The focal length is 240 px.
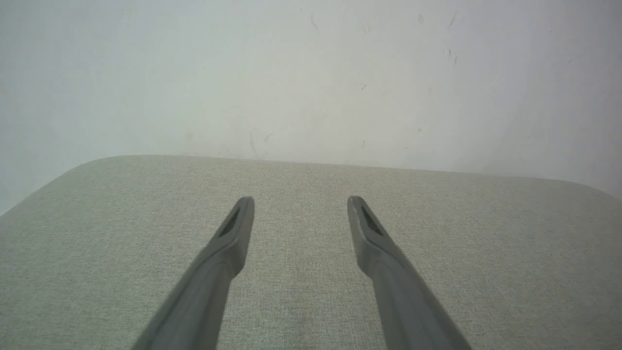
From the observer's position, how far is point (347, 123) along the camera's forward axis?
0.546 meters

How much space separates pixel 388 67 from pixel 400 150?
203 mm

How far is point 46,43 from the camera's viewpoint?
428mm

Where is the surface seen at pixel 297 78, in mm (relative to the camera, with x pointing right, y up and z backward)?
(-24, 187, -491)

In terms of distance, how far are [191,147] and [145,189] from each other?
26.2 cm

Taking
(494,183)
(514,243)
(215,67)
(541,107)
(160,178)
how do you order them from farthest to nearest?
(541,107) → (215,67) → (494,183) → (160,178) → (514,243)

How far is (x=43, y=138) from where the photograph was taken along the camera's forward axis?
0.531 meters

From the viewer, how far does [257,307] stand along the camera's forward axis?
0.184 m

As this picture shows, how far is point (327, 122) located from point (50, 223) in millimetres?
471

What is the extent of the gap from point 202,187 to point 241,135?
9.76 inches

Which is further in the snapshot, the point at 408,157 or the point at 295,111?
the point at 408,157

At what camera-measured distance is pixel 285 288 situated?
0.654 feet

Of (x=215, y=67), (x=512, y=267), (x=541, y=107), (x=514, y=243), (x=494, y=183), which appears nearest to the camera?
(x=512, y=267)

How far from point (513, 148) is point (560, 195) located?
0.837 feet

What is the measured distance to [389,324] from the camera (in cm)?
6.1

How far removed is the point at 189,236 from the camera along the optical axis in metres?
0.244

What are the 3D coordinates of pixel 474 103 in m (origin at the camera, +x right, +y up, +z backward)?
(0.376, 0.151, -0.534)

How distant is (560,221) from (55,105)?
3.086ft

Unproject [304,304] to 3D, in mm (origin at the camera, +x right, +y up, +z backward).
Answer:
(-3, -107, -189)

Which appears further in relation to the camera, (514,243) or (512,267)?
(514,243)

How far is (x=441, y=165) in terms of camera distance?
618 mm

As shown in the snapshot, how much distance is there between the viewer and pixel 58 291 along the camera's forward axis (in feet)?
0.606
